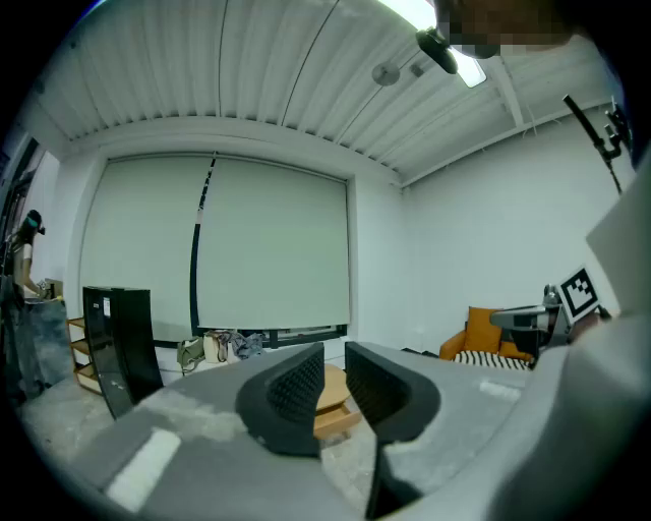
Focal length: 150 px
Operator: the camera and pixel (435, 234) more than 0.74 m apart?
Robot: Yep.
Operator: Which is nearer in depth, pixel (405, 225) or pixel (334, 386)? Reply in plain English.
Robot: Pixel (334, 386) sits closer.
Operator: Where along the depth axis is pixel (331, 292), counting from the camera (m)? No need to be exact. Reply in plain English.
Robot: About 1.8 m from the camera.
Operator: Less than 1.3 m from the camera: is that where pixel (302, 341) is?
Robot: Nope.
